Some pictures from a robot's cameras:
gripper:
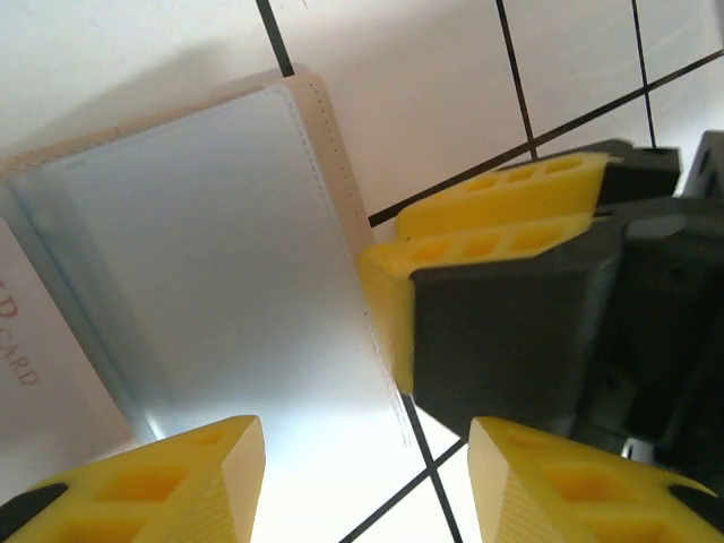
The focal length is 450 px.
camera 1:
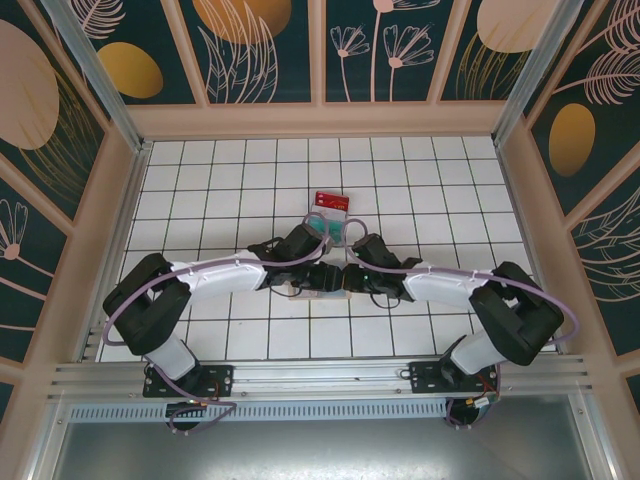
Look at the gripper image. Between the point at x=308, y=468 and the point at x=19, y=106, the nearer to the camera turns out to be the point at x=19, y=106.
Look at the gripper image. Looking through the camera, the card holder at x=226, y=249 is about 11.9 centimetres away.
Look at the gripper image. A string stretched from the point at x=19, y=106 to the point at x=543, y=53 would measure 18.9 centimetres.
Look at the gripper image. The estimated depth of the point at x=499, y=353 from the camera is 8.7 centimetres.
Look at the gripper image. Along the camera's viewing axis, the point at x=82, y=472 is 6.7 centimetres out.
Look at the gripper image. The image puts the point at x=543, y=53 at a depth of 19.1 centimetres.
